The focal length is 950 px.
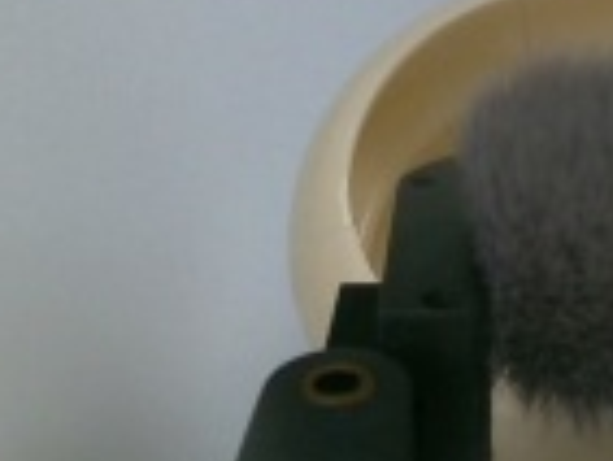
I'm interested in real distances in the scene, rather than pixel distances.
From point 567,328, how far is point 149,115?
0.792 feet

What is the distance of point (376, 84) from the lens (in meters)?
0.163

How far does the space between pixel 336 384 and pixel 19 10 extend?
30.3cm

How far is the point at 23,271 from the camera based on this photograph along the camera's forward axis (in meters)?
0.285

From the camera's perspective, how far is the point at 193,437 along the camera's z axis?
0.804 ft

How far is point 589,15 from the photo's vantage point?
0.165 metres

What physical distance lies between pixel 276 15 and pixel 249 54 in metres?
0.018

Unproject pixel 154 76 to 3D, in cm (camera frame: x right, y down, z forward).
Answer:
(-4.8, -5.0, 31.4)

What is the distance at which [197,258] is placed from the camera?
273mm

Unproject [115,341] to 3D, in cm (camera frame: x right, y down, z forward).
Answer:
(-4.9, 2.9, 26.5)

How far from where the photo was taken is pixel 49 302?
0.278 meters

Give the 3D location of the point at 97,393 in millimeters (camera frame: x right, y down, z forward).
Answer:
(-52, 42, 258)

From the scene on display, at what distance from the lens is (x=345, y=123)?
0.161 meters

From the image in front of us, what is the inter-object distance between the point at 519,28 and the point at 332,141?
4.1 cm

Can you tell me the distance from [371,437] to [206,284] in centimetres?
20.4

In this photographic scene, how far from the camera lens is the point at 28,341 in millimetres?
273

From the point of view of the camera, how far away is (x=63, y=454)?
252 millimetres
